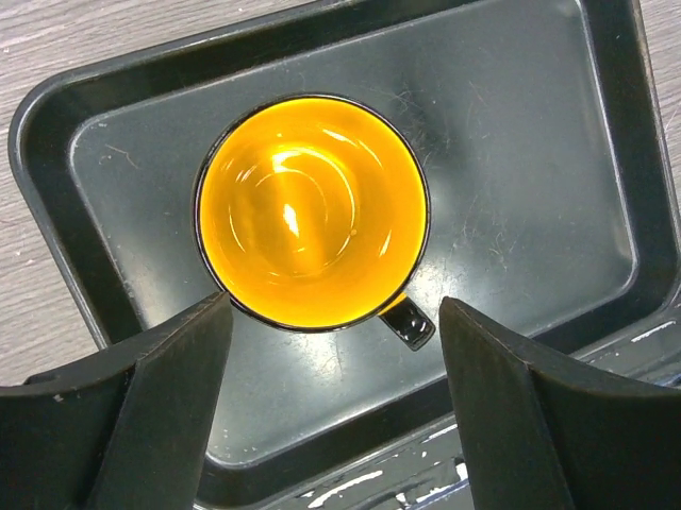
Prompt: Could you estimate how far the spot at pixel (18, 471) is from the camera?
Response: Depth: 2.2 inches.

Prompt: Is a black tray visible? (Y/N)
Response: Y.

